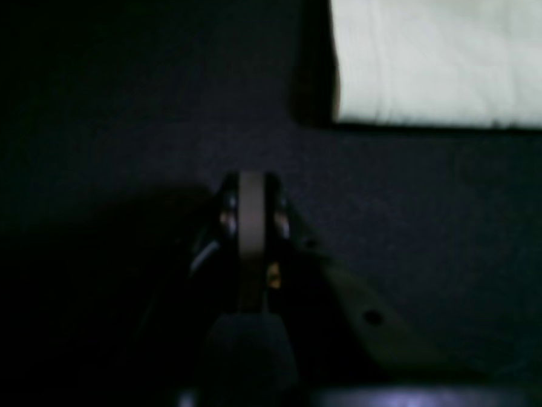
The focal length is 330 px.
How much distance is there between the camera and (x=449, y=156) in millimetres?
132

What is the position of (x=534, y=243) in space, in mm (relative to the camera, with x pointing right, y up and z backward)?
(98, -15, -128)

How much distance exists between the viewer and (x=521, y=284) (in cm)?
12.8

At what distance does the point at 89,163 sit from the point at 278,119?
86 millimetres

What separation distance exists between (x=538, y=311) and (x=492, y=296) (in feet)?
0.05

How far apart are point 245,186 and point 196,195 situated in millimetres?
40

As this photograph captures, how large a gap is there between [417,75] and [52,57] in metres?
0.16

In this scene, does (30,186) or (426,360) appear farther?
(30,186)

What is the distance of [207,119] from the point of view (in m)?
0.14

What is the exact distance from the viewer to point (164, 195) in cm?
13.8

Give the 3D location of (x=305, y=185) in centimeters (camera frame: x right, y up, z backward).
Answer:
(1.4, 0.7, -13.4)

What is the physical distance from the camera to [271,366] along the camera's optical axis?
12.9cm

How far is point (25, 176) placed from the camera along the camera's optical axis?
14.5cm

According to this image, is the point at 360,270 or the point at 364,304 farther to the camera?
the point at 360,270

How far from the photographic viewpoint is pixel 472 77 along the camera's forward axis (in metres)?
0.12

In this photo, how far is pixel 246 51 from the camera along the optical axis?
141 mm
